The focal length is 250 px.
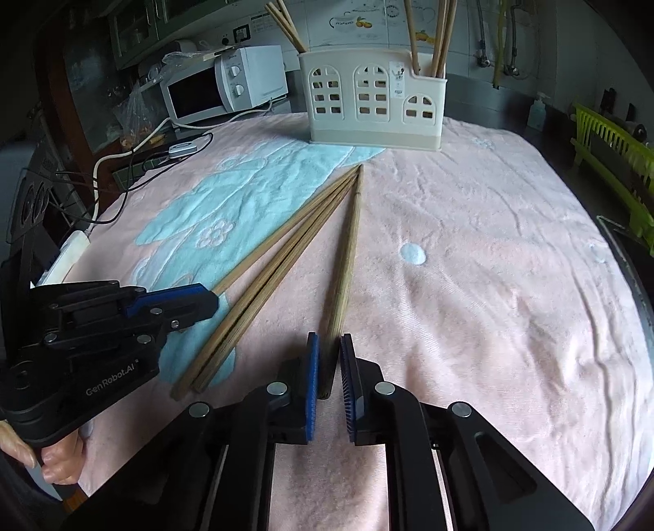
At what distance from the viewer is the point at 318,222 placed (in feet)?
0.67

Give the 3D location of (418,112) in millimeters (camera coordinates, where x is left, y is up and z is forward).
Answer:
(-120, 216, 261)

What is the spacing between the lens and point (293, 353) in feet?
0.44

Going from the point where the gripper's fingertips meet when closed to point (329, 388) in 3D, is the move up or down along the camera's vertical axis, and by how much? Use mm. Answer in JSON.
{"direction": "down", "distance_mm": 18}

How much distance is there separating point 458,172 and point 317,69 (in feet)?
0.74

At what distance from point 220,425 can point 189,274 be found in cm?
15.2

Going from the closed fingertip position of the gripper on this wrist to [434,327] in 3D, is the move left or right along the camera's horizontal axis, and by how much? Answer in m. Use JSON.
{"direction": "right", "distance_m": 0.061}

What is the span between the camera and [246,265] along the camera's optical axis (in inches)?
7.19

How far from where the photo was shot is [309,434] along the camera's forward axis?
0.07 meters

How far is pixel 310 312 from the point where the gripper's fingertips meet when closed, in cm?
2.8

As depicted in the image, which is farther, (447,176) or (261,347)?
(447,176)

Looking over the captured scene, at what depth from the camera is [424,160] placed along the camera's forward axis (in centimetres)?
27.4

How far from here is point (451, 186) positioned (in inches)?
9.02

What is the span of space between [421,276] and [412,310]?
2.7 cm

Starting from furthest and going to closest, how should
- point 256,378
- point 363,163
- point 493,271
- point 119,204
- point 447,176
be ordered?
point 119,204
point 363,163
point 447,176
point 493,271
point 256,378

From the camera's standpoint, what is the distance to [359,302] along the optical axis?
151mm

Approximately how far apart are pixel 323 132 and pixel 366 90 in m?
0.09

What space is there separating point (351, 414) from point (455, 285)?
11.6 centimetres

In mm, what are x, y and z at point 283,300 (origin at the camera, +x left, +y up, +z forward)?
(27, -14, 158)

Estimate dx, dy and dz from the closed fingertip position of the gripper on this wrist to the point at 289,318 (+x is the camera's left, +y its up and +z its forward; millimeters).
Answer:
(23, 12, 20)

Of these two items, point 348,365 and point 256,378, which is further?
point 256,378

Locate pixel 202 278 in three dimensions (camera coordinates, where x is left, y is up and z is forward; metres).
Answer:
(0.096, -0.001, 0.180)

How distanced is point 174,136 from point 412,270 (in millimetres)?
1005

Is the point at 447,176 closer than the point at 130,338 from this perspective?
No

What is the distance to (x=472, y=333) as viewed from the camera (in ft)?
0.42

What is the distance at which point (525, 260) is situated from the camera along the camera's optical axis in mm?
156

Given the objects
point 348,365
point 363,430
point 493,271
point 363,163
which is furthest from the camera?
point 363,163
